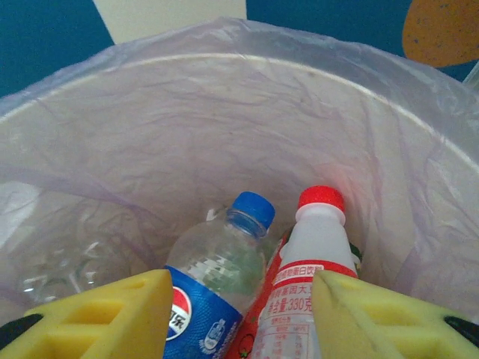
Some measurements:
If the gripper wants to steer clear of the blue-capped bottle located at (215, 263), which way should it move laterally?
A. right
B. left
A

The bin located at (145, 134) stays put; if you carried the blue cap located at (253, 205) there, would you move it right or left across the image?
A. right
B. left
B

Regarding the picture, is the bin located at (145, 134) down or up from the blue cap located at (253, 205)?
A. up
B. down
A

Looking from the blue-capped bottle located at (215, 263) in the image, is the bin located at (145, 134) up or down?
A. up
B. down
A

